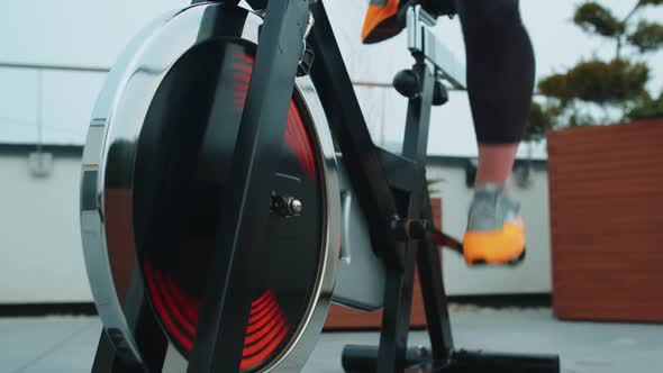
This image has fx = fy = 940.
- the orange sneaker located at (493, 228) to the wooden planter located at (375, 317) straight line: 5 feet.
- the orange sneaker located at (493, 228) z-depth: 5 feet.
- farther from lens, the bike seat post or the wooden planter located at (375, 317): The wooden planter.
